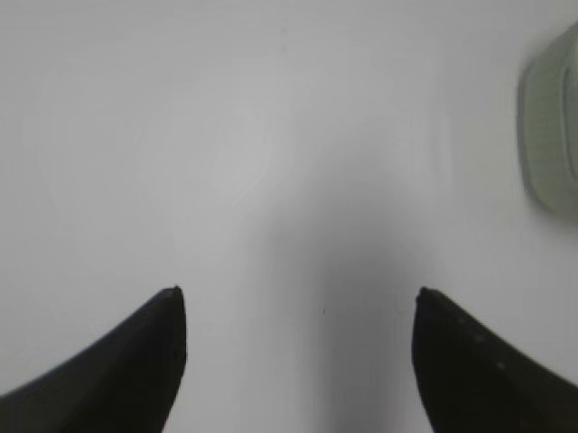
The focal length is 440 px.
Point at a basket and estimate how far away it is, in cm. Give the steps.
Position in the image: (549, 136)
Edges: (547, 44), (547, 212)
Size in pixels = 212 - 44 = 168 px
True size ~ 12.9 cm
Depth = focal length * true size / size in pixels = 440 * 12.9 / 168 = 33.8 cm
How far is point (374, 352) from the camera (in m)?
0.351
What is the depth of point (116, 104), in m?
0.351
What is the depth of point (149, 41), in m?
0.350
